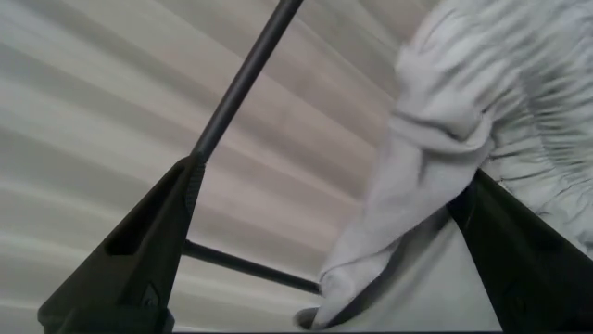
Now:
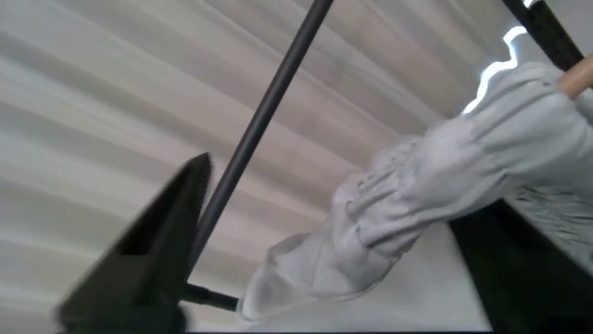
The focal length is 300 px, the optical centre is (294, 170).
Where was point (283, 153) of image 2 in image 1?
[276, 112]
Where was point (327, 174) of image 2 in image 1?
[319, 138]
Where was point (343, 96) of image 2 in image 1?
[342, 56]
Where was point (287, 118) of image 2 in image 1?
[282, 75]
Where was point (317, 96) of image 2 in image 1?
[315, 54]
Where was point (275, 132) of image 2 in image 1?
[269, 89]
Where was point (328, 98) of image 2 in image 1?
[327, 57]
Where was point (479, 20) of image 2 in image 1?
out of view
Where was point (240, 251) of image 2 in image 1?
[226, 209]
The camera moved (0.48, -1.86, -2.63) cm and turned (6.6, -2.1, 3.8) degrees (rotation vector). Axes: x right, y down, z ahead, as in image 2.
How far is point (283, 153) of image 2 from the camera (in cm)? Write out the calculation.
Match in image 1: (276, 112)
Lens distortion: small
Corrected for the turn = (276, 112) rotated by (-6.6, 2.1, -3.8) degrees = (285, 148)
Disparity in y = 148 − 153 = -5 px, too small to triangulate
Depth by eye ≈ 116.2 cm
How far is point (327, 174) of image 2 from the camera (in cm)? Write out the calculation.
Match in image 1: (319, 138)
Lens distortion: small
Corrected for the turn = (319, 138) rotated by (-6.6, 2.1, -3.8) degrees = (329, 171)
Disparity in y = 171 − 174 = -3 px, too small to triangulate
Depth by eye ≈ 126.9 cm
